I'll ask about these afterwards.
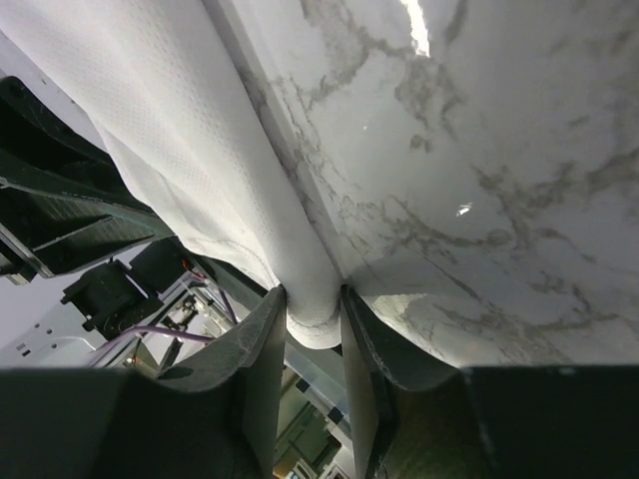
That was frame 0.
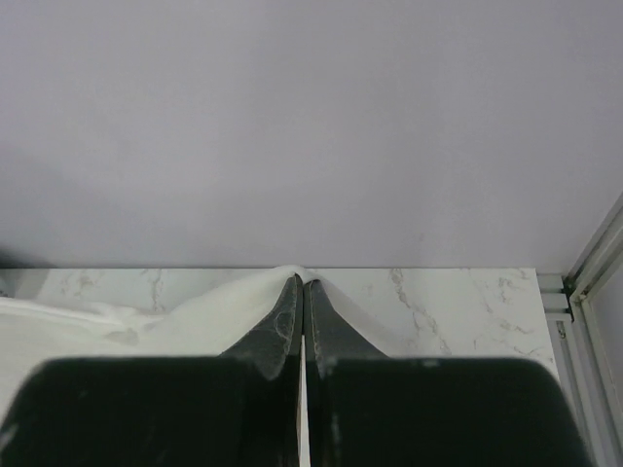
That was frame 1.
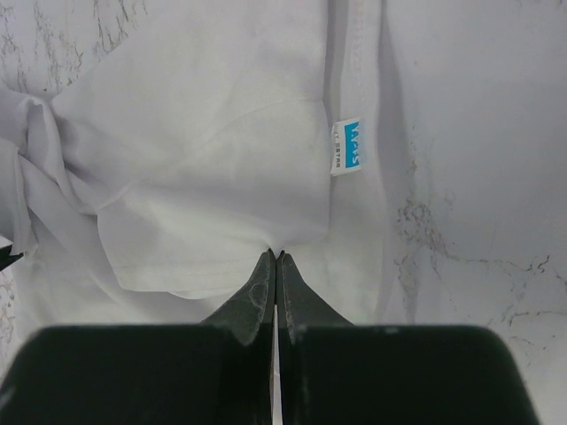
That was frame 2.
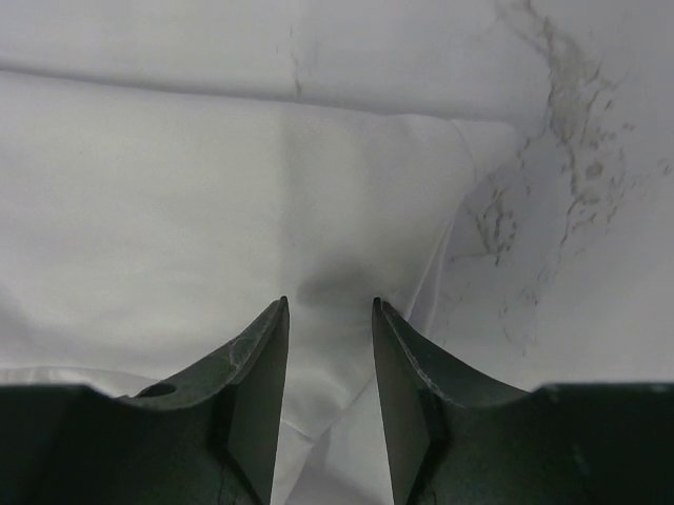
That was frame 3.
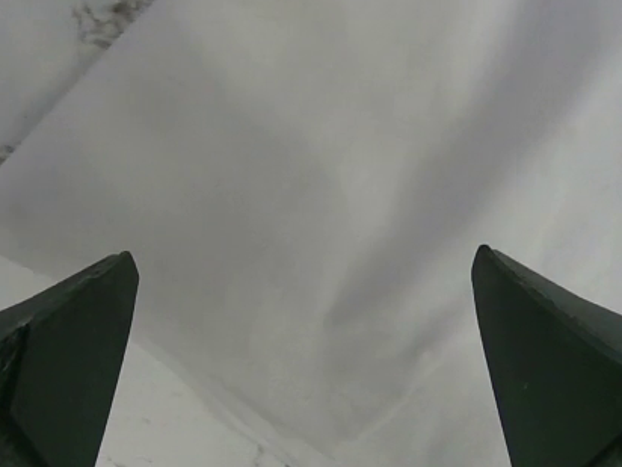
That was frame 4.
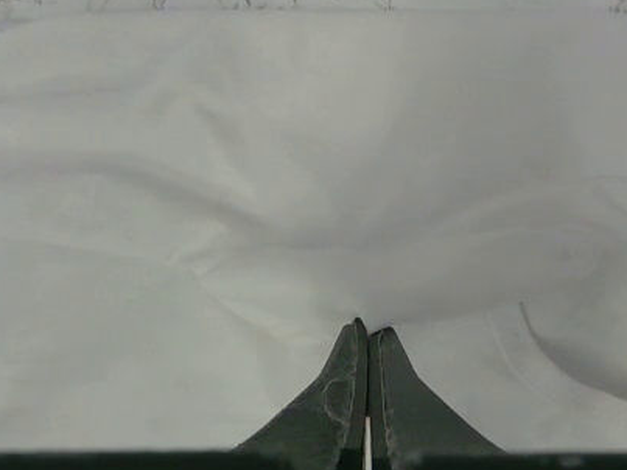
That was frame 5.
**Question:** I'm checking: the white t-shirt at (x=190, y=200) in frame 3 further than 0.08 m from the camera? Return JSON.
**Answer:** {"estimate": true}

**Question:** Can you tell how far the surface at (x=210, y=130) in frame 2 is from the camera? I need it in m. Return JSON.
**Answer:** {"estimate_m": 0.205}

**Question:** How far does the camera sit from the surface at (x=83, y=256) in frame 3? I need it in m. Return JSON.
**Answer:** {"estimate_m": 0.182}

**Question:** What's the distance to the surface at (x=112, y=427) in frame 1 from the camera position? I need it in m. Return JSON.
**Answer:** {"estimate_m": 0.030}

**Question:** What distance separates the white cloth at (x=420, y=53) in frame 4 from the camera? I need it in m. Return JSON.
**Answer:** {"estimate_m": 0.190}

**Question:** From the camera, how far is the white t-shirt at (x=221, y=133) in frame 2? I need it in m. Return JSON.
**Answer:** {"estimate_m": 0.199}

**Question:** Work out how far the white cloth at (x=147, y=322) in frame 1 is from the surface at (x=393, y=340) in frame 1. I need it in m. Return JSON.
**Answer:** {"estimate_m": 0.402}

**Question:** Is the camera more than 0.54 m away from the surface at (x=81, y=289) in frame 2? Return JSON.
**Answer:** {"estimate": false}

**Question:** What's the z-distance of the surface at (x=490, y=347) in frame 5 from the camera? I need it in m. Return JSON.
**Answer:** {"estimate_m": 0.263}

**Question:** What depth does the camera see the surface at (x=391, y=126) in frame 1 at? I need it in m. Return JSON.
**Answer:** {"estimate_m": 0.373}

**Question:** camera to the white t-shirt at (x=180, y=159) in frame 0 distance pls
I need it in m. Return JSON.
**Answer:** {"estimate_m": 0.128}

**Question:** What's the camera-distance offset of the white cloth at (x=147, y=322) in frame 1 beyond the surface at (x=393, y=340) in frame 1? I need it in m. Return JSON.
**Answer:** {"estimate_m": 0.105}

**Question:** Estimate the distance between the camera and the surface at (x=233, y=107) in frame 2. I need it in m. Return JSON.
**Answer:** {"estimate_m": 0.194}

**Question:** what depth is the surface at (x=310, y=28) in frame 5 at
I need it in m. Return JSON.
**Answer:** {"estimate_m": 0.303}

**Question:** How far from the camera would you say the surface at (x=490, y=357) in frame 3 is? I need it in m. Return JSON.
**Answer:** {"estimate_m": 0.146}

